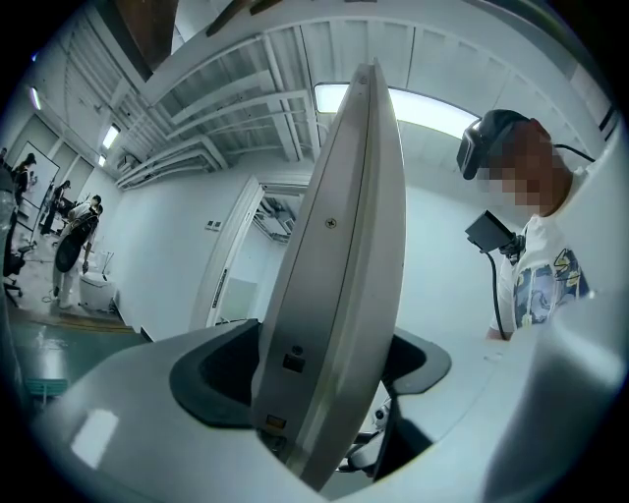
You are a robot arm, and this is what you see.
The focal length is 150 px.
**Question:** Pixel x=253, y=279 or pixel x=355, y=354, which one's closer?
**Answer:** pixel x=355, y=354

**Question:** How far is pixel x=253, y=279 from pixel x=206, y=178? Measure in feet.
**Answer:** 5.9

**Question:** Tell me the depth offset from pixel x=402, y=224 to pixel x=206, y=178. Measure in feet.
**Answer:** 5.5

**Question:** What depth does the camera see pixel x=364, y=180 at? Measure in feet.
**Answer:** 0.3

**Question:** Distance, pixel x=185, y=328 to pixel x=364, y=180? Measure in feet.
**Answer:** 6.8

